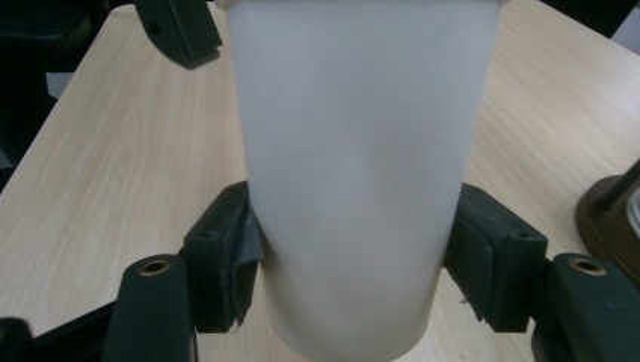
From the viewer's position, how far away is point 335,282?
0.072 m

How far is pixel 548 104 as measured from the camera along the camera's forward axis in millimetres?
286

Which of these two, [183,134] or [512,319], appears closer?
[512,319]

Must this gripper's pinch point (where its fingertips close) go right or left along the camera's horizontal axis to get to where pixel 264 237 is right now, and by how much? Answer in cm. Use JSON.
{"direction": "left", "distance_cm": 2.2}

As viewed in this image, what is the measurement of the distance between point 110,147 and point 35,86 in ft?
0.721

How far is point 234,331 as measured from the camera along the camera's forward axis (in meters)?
0.146

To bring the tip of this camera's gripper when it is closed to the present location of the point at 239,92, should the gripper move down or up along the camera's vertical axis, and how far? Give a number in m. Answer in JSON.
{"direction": "up", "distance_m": 0.024}

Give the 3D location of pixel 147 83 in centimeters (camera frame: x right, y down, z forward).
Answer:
(-14.8, -8.3, 28.0)

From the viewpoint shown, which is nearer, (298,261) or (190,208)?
(298,261)

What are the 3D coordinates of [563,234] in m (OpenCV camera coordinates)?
(0.144, 0.032, 0.192)

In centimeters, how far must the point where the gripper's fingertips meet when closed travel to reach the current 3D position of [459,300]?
9.5

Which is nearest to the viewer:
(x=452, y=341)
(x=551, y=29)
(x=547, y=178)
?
(x=452, y=341)

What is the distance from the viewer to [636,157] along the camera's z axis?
24.2 centimetres

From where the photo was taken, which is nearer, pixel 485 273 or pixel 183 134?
pixel 485 273

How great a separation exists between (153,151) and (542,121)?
0.995 ft

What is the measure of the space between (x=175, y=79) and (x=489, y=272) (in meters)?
0.292

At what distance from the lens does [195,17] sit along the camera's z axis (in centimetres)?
8.6

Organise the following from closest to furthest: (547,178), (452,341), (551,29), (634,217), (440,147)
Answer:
(440,147)
(452,341)
(634,217)
(547,178)
(551,29)

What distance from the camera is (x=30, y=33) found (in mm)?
286

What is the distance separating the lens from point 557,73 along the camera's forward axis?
326 millimetres

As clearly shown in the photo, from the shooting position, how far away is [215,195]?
0.201 metres

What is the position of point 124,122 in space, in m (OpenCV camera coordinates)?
(-0.145, -0.043, 0.243)

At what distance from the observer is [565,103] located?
0.950 feet

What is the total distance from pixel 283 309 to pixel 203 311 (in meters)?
0.023

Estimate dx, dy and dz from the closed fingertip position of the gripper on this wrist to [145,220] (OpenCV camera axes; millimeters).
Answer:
(-108, 16, 74)

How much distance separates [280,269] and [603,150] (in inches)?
11.22

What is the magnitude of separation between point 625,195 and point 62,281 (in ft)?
1.034
